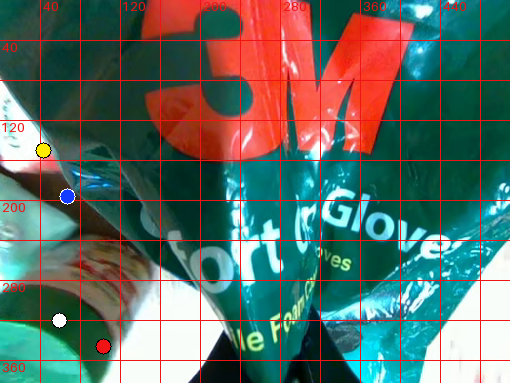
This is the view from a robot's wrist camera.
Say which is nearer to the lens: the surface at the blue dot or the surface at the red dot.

The surface at the red dot

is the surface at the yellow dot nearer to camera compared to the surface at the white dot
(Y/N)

N

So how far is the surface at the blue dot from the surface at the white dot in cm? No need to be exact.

~8 centimetres

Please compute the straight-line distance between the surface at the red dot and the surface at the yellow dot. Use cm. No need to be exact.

~10 centimetres

